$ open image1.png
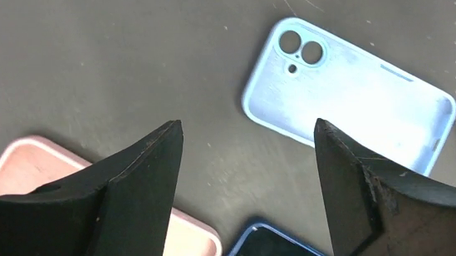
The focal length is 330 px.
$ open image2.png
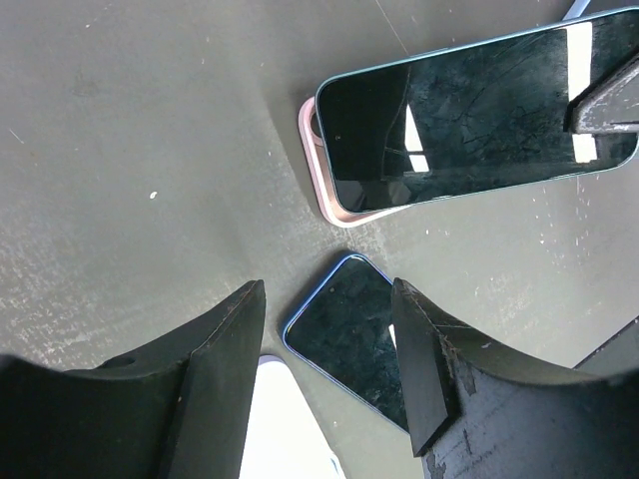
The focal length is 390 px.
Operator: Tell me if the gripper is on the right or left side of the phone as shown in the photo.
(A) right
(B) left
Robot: B
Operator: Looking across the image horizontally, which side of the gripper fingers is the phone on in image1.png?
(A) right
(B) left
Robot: B
